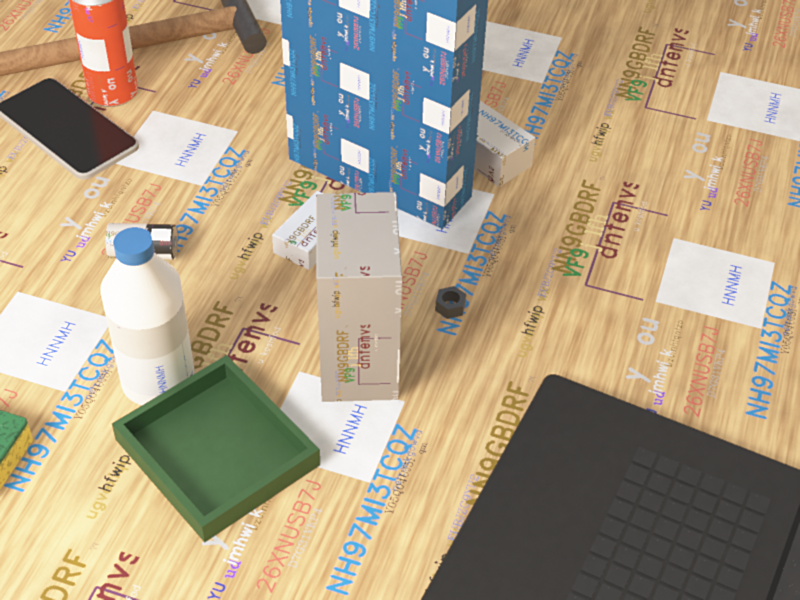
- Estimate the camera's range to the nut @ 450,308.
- 115.8 cm.
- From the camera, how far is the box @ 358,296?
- 100.4 cm.
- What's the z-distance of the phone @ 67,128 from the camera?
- 132.2 cm.
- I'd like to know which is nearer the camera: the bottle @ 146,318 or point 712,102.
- The bottle @ 146,318.
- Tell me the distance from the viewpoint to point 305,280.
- 119.6 cm.
